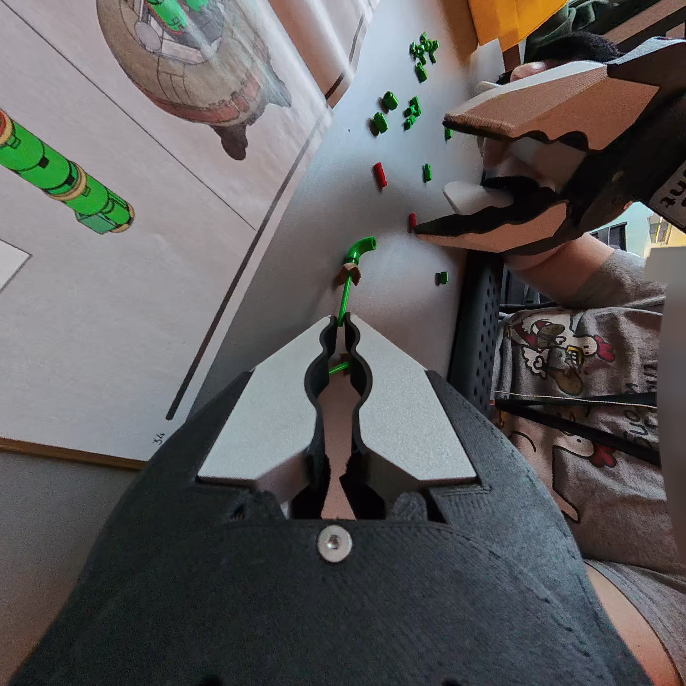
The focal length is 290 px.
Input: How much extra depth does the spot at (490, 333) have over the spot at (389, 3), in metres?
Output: 0.133
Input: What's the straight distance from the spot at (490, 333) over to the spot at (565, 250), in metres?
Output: 0.193
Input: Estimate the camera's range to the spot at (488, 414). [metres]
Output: 0.334
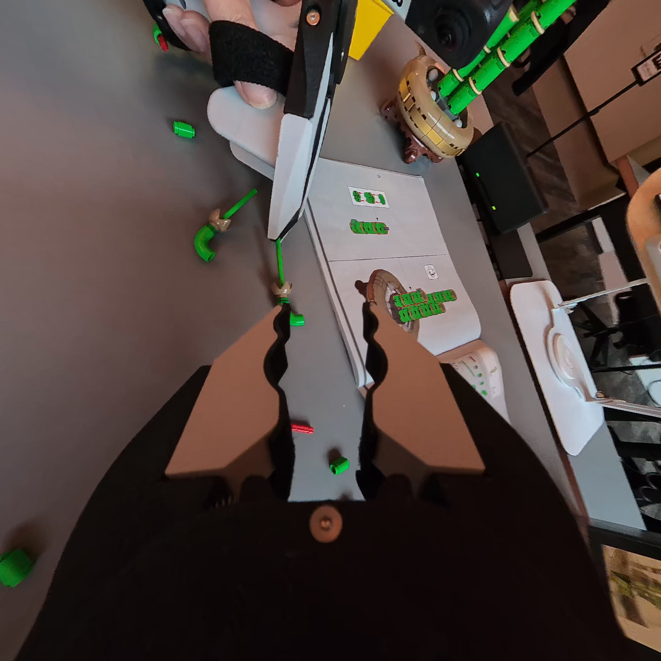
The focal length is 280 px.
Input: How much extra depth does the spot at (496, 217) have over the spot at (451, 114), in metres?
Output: 0.107
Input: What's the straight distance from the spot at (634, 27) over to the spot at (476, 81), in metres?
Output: 6.972
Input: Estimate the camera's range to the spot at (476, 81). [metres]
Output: 0.257
